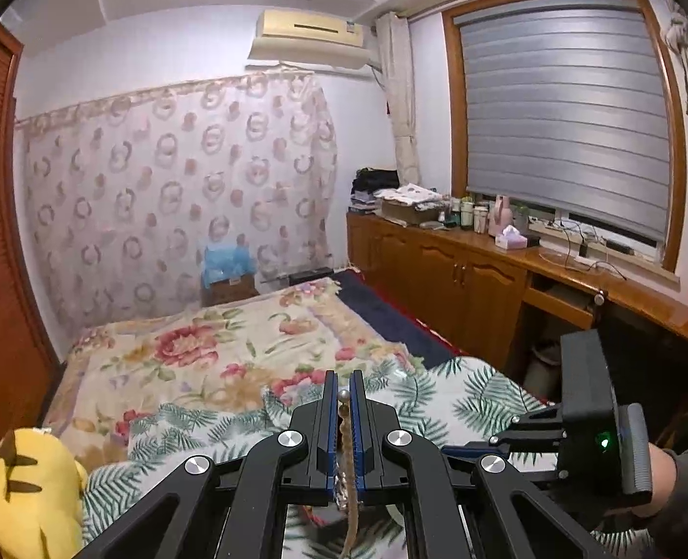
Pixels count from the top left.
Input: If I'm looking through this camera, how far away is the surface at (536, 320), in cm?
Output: roughly 133.8 centimetres
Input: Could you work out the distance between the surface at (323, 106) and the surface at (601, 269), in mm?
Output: roughly 2071 millimetres
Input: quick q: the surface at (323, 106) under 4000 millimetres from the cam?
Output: yes
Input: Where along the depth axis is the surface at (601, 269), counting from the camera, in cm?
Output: roughly 105.9 centimetres
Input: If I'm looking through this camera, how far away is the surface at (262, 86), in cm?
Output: roughly 173.1 centimetres
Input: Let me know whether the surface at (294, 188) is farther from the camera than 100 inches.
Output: no
